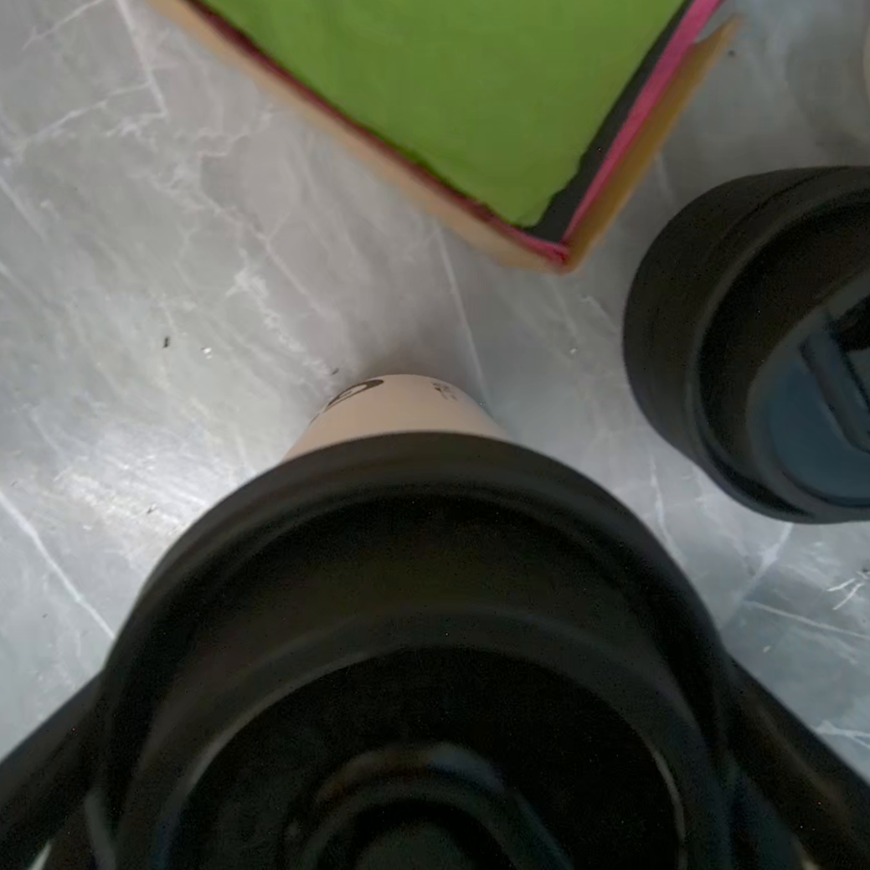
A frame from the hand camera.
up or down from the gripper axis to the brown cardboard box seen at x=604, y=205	up
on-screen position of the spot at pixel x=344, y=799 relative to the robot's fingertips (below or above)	below
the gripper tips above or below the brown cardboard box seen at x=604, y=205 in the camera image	below
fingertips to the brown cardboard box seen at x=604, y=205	0.09 metres
